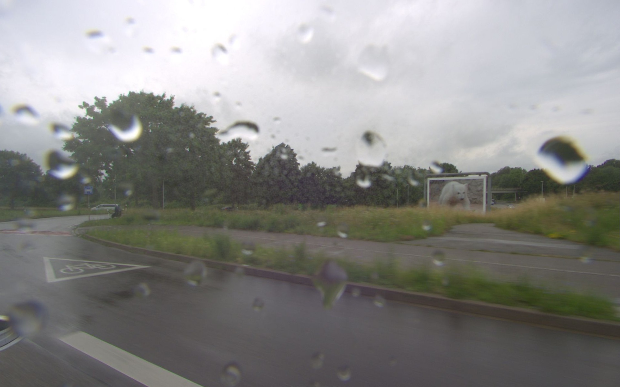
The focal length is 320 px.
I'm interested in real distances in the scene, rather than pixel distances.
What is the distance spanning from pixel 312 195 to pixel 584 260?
56.0m

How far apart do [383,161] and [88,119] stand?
55249 millimetres

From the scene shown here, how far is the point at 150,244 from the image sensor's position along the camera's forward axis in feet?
34.2

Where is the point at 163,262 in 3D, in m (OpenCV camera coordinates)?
(-3.79, 1.56, 8.17)

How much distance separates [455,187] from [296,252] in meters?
40.2

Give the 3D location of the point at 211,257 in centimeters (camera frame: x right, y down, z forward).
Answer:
(-254, 143, 816)

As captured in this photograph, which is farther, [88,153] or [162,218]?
[88,153]

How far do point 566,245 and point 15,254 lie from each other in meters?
16.1

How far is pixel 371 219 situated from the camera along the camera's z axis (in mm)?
13861

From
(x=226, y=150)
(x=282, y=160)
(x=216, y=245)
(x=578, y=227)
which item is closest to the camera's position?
(x=216, y=245)

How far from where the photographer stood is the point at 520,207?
15.8 m

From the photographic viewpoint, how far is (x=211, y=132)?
3329cm

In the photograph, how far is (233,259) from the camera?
777 cm

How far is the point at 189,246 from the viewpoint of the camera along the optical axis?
352 inches

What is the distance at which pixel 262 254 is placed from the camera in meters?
7.61

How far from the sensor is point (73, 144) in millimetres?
30882

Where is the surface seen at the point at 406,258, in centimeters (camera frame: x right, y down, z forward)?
(231, 138, 764)

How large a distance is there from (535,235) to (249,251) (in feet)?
36.9

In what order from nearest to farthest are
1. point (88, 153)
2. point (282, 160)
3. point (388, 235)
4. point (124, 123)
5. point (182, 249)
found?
1. point (182, 249)
2. point (388, 235)
3. point (124, 123)
4. point (88, 153)
5. point (282, 160)

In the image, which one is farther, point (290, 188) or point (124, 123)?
point (290, 188)

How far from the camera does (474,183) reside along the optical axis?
40.5m

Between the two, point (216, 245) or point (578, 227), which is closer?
point (216, 245)

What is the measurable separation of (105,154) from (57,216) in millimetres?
11821
